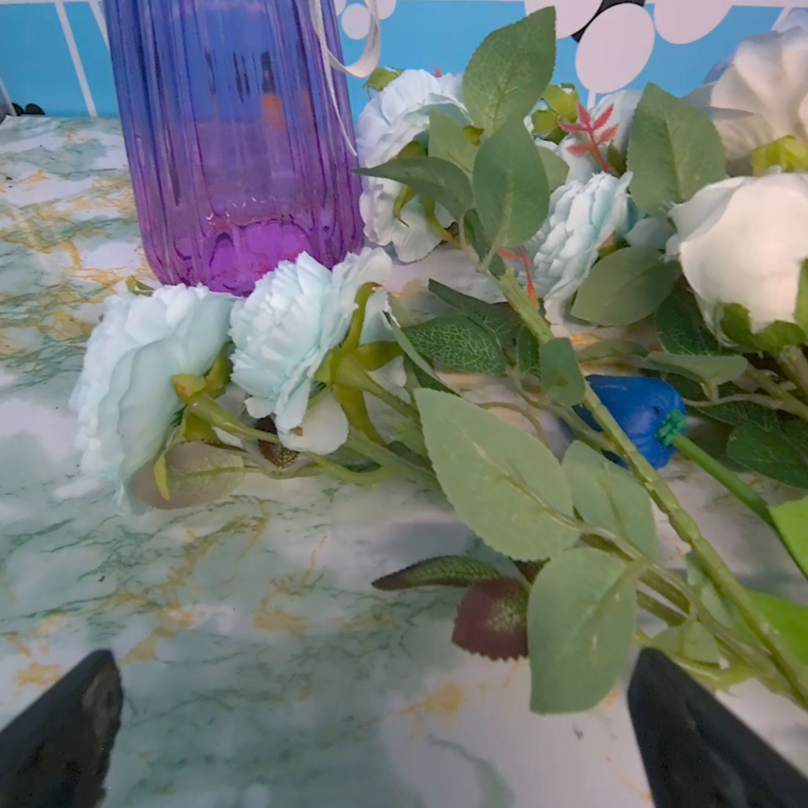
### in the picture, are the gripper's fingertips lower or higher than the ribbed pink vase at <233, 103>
lower

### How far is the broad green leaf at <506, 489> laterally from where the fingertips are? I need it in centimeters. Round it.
right 4cm

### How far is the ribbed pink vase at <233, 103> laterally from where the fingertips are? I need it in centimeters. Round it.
left 5cm

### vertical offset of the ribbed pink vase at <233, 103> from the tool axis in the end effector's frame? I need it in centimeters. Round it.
up 9cm

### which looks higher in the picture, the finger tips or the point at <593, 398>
the point at <593, 398>

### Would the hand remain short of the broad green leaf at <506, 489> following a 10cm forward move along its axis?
no

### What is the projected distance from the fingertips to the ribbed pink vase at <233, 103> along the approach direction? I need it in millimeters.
~162mm

